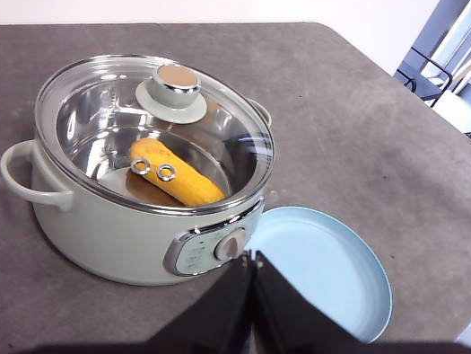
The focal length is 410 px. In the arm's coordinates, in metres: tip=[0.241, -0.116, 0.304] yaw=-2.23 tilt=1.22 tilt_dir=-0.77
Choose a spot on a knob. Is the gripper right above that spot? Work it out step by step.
Knob: pixel (230, 248)
Where the gripper would land: below the picture
Offset right in the picture ≈ 0.039 m
Offset up in the picture ≈ 0.178 m
Picture right, in the arm's axes = (cos(yaw), sin(yaw)) = (cos(-2.23), sin(-2.23)) = (-0.612, -0.790)
Picture up, in the arm's axes = (-sin(yaw), cos(yaw)) = (0.790, -0.612)
Move = offset right · picture right + offset up · picture up = 0.039 · (-0.612, -0.790) + 0.178 · (0.790, -0.612) = (0.117, -0.140) m
New position = tip + move = (0.241, -0.116) + (0.117, -0.140) = (0.358, -0.256) m
Distance to move = √(0.117² + (-0.140)²) = 0.182 m
Lined up (within 0.02 m)? 0.182 ≥ 0.02, so no
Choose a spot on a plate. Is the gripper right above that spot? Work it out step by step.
Plate: pixel (313, 249)
Where the gripper would land: below the picture
Offset right in the picture ≈ 0.173 m
Offset up in the picture ≈ 0.272 m
Picture right, in the arm's axes = (cos(yaw), sin(yaw)) = (cos(-2.23), sin(-2.23)) = (-0.612, -0.790)
Picture up, in the arm's axes = (-sin(yaw), cos(yaw)) = (0.790, -0.612)
Move = offset right · picture right + offset up · picture up = 0.173 · (-0.612, -0.790) + 0.272 · (0.790, -0.612) = (0.109, -0.303) m
New position = tip + move = (0.241, -0.116) + (0.109, -0.303) = (0.350, -0.419) m
Distance to move = √(0.109² + (-0.303)²) = 0.322 m
Lined up (within 0.02 m)? 0.322 ≥ 0.02, so no
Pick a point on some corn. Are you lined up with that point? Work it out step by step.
Corn: pixel (192, 188)
Where the gripper would land: below the picture
Offset right in the picture ≈ -0.008 m
Offset up in the picture ≈ 0.253 m
Picture right, in the arm's axes = (cos(yaw), sin(yaw)) = (cos(-2.23), sin(-2.23)) = (-0.612, -0.790)
Picture up, in the arm's axes = (-sin(yaw), cos(yaw)) = (0.790, -0.612)
Move = offset right · picture right + offset up · picture up = -0.008 · (-0.612, -0.790) + 0.253 · (0.790, -0.612) = (0.205, -0.149) m
New position = tip + move = (0.241, -0.116) + (0.205, -0.149) = (0.446, -0.265) m
Distance to move = √(0.205² + (-0.149)²) = 0.253 m
Lined up (within 0.02 m)? 0.253 ≥ 0.02, so no
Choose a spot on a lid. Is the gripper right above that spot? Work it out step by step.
Lid: pixel (106, 102)
Where the gripper would land: below the picture
Offset right in the picture ≈ -0.120 m
Offset up in the picture ≈ 0.322 m
Picture right, in the arm's axes = (cos(yaw), sin(yaw)) = (cos(-2.23), sin(-2.23)) = (-0.612, -0.790)
Picture up, in the arm's axes = (-sin(yaw), cos(yaw)) = (0.790, -0.612)
Move = offset right · picture right + offset up · picture up = -0.120 · (-0.612, -0.790) + 0.322 · (0.790, -0.612) = (0.328, -0.102) m
New position = tip + move = (0.241, -0.116) + (0.328, -0.102) = (0.569, -0.218) m
Distance to move = √(0.328² + (-0.102)²) = 0.343 m
Lined up (within 0.02 m)? 0.343 ≥ 0.02, so no
